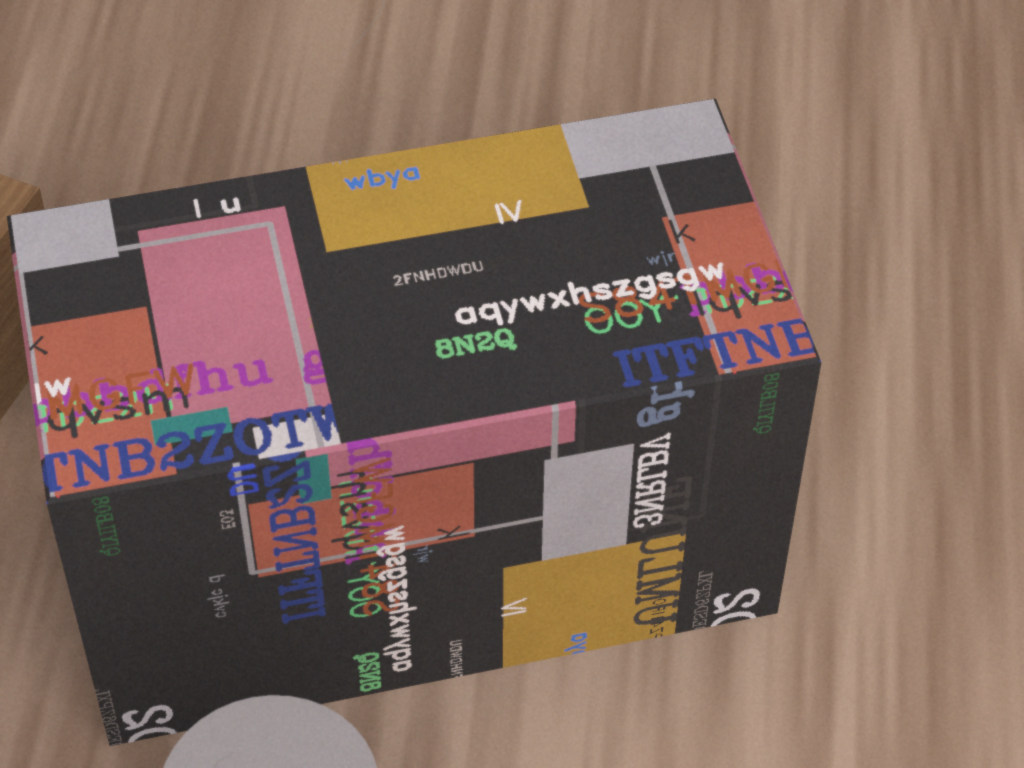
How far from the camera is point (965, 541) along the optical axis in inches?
18.66

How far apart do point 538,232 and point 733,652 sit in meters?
0.10

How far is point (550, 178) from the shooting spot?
42.5 centimetres

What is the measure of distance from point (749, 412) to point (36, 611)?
0.15 metres

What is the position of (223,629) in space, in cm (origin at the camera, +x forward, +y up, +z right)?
(42.2, -4.4, -5.1)

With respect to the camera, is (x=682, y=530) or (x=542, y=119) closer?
(x=682, y=530)

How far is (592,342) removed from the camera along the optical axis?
40.2cm

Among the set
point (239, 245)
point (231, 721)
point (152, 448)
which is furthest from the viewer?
point (239, 245)

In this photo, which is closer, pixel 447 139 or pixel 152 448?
pixel 152 448

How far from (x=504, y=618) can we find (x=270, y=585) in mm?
49

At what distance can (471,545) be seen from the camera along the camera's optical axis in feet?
1.38

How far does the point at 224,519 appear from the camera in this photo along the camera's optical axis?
0.40m

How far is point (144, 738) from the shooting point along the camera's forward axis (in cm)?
44.4

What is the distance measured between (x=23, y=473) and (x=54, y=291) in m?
0.09

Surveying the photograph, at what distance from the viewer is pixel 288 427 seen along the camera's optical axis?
39.0 cm

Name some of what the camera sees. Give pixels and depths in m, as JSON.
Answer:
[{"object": "box", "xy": [414, 413], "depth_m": 0.392}]

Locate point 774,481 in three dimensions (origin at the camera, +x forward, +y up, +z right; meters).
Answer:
(0.426, -0.017, 0.047)

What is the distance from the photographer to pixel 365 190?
42.3 centimetres
